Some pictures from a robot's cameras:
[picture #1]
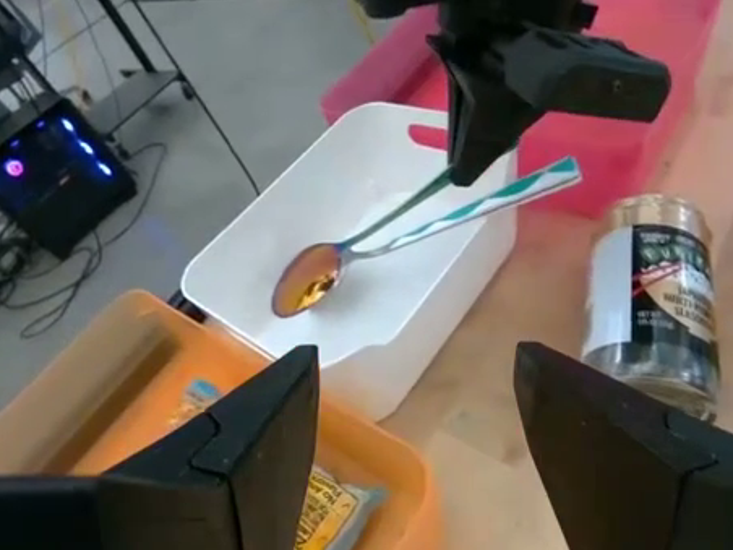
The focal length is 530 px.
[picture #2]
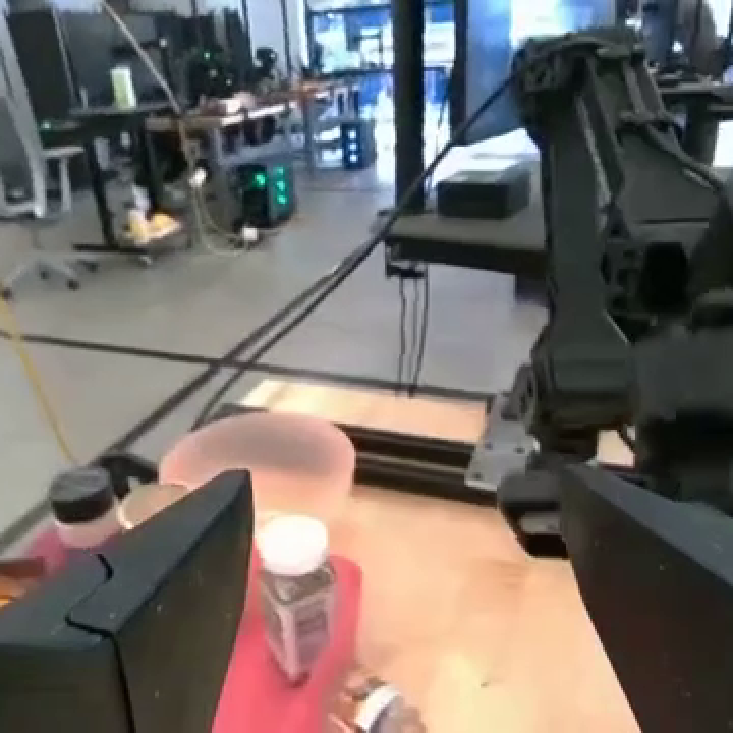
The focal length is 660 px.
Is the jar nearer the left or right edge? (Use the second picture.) left
